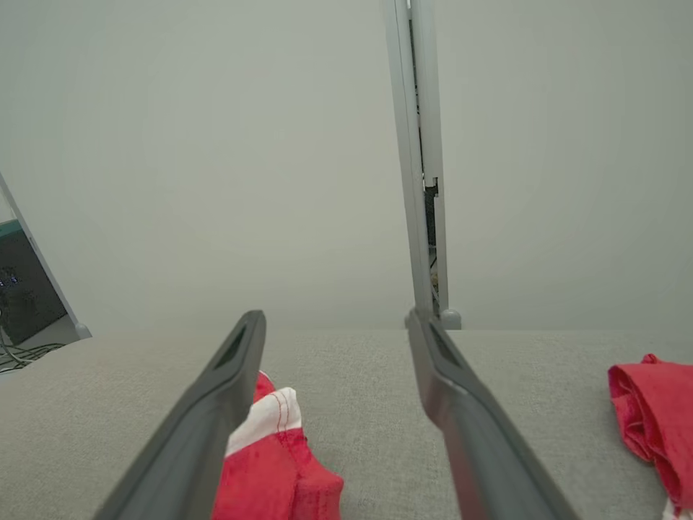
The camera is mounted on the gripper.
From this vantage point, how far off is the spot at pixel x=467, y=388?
It's about 7.5 centimetres away.
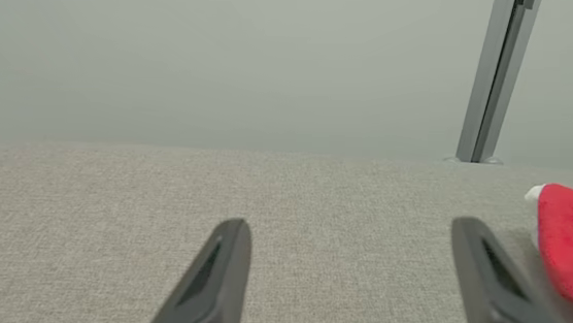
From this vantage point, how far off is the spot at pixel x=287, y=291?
It's about 26.9 centimetres away.
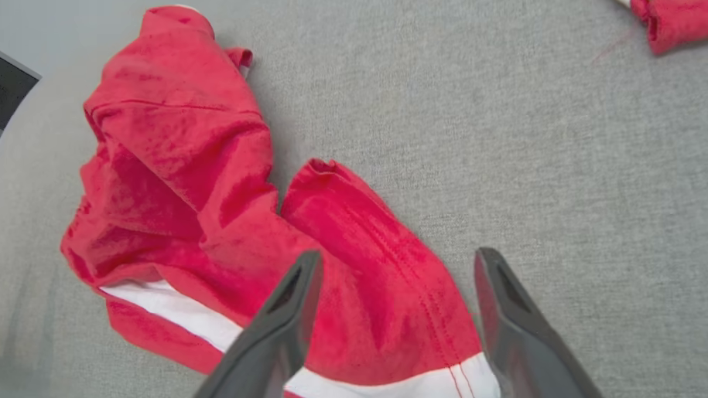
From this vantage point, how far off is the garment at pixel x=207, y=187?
It's about 20.8 centimetres away.
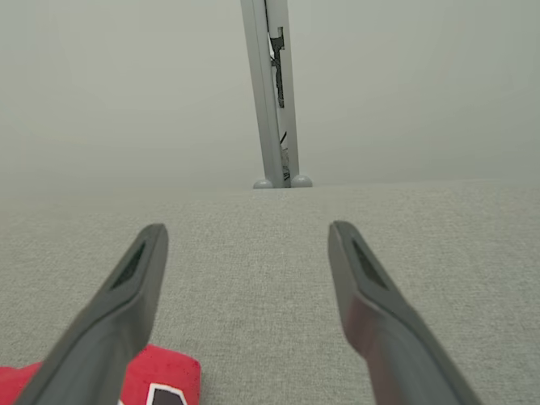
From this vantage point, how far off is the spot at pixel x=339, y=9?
It's about 60.3 centimetres away.
